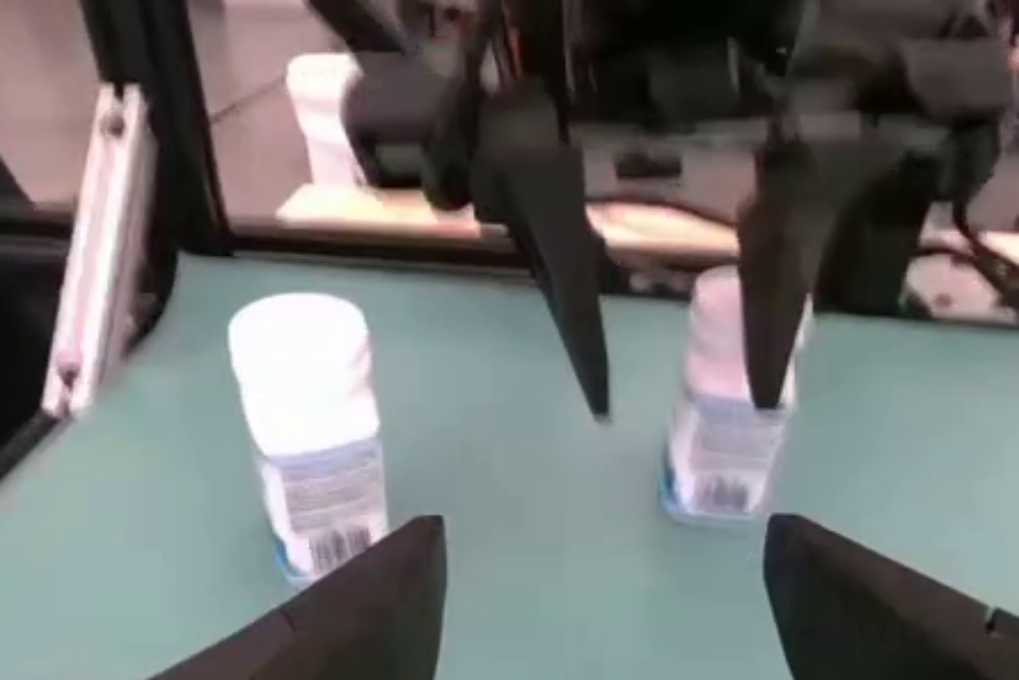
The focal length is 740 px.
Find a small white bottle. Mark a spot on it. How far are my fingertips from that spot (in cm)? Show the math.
Where the fingertips would meet: at (603, 543), depth: about 10.9 cm
Small white bottle: at (296, 333), depth: about 21.2 cm
Ahead = object depth - fingertip depth = 21.2 - 10.9 = 10.3 cm
Right of the fingertips: about -7.8 cm
Down from the fingertips: about -4.3 cm
Total distance = sqrt(ahead^2 + right^2 + down^2) = sqrt(10.3^2 + (-7.8)^2 + (-4.3)^2) = 13.6 cm
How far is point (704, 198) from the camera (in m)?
0.483
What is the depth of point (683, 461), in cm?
26.7
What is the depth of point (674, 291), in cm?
39.9
